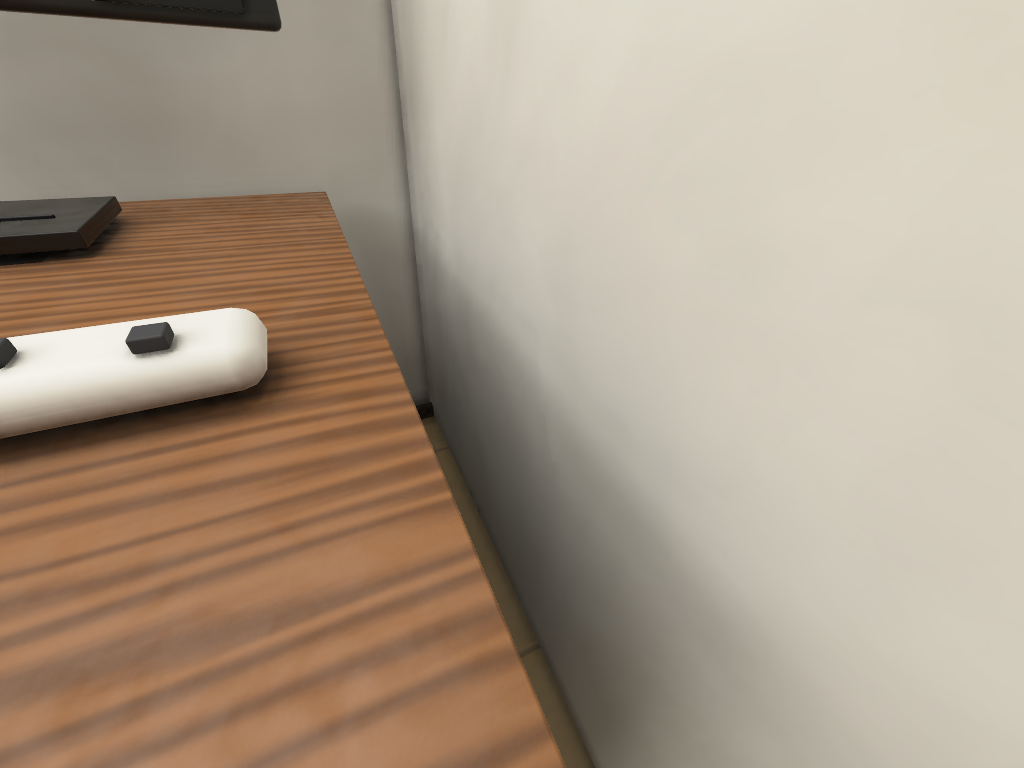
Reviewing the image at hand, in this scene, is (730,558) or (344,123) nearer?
(730,558)

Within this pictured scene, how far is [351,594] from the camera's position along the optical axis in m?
0.214

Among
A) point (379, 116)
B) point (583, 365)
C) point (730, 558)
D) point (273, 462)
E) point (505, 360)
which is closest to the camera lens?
point (273, 462)

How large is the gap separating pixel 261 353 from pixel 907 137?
15.73 inches

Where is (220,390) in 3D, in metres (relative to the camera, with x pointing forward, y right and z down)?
(0.308, -0.219, 0.005)

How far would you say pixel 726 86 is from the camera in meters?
0.237

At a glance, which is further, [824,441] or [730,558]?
[730,558]

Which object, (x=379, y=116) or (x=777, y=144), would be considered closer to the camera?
(x=777, y=144)

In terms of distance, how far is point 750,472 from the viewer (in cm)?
28.1

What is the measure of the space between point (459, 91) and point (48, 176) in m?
0.762

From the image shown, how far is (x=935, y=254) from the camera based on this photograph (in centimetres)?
17.2

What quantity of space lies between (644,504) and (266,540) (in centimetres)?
31.8

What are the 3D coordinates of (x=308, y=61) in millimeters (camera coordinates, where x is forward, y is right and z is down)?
(785, -389, -617)

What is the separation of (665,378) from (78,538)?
39.4cm

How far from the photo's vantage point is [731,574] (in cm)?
31.7

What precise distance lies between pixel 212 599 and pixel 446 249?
2.352ft

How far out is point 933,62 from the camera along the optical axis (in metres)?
0.161

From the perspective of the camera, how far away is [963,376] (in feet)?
0.568

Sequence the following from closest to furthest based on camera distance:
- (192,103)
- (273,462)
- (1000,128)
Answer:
(1000,128), (273,462), (192,103)

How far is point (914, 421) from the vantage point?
192 mm

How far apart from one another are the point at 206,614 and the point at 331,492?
8.3 centimetres

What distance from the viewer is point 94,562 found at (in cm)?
22.1

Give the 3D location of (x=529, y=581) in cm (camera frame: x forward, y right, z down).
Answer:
(80.7, 3.4, 38.8)
